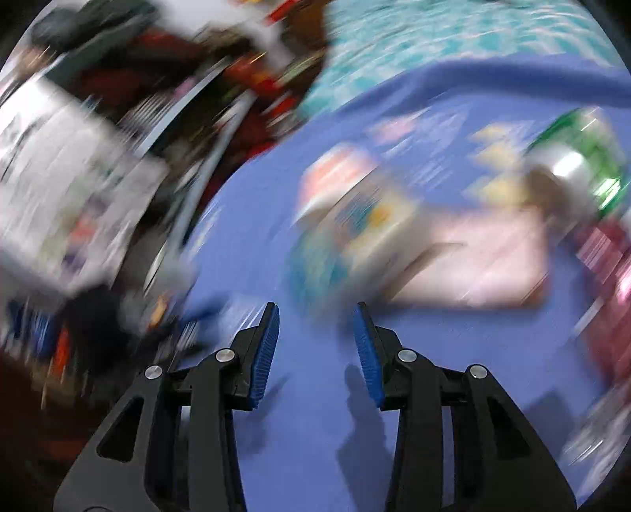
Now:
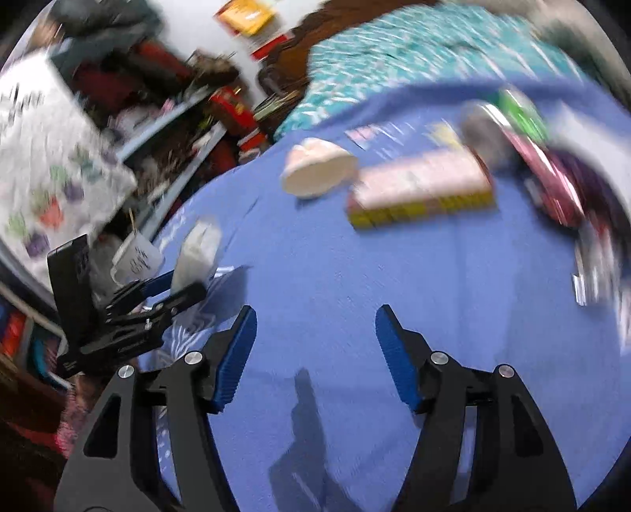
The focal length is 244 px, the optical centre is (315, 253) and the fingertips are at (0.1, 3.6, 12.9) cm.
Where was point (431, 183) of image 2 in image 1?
[473, 269]
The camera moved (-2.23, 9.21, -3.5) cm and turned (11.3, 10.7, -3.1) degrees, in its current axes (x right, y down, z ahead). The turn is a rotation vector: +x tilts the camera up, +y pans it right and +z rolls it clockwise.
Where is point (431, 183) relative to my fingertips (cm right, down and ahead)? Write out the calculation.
In image 1: (473, 269)
Lens distortion: too large to triangulate
Estimated depth ≈ 16.3 cm
Right of the camera ≈ 8.7 cm
Down from the camera ≈ -5.3 cm
From the fingertips = (right, down, depth) − fingertips = (8.7, -5.3, 16.3) − (0.1, 3.6, 12.9) = (8.6, -8.9, 3.4) cm
Between the fingers? no
